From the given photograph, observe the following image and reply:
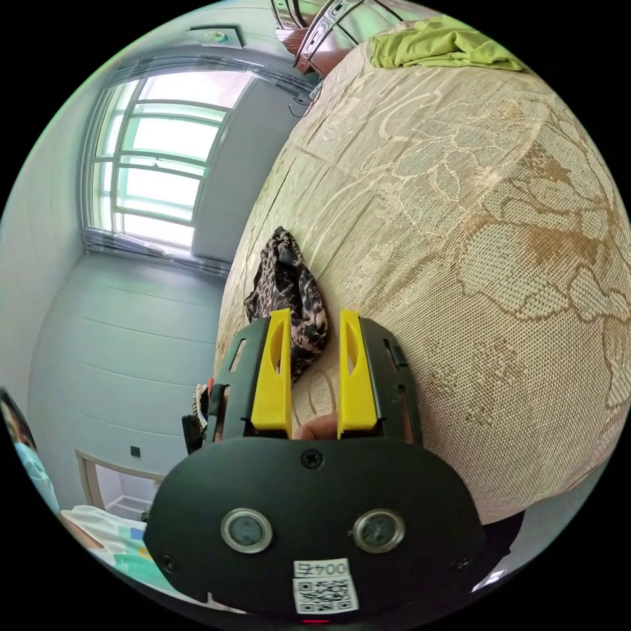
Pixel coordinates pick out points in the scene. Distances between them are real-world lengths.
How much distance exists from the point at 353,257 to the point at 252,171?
2.302 m

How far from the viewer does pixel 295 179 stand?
58.2cm

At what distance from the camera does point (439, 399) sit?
113 mm

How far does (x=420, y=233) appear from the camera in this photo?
0.509 feet

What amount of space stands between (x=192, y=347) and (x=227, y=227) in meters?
1.763

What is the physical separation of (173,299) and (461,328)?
3.203 m

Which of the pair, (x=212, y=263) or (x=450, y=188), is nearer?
(x=450, y=188)

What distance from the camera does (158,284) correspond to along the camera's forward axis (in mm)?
2225

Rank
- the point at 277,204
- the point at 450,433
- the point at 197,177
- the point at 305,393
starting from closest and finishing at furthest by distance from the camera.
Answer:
the point at 450,433 < the point at 305,393 < the point at 277,204 < the point at 197,177

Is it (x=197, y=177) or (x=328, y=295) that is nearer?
(x=328, y=295)

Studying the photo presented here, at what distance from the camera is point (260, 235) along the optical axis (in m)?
0.872

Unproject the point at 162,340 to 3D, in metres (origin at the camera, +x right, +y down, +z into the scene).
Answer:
(-2.121, 0.278, 1.955)

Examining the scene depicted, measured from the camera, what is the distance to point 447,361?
4.55 inches

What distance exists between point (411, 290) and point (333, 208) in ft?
0.820

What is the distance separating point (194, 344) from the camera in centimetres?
221.3

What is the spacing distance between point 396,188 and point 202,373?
265.9cm

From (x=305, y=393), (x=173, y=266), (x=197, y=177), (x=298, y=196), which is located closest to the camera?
(x=305, y=393)

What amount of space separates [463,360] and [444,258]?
8.7cm

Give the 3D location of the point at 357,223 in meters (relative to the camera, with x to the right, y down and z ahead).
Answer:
(0.059, -0.143, 0.247)

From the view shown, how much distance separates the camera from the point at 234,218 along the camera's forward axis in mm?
2134

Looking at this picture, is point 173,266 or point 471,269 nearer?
point 471,269

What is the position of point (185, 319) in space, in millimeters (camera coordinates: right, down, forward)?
(-1952, -19, 2286)

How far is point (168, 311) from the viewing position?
2178 mm
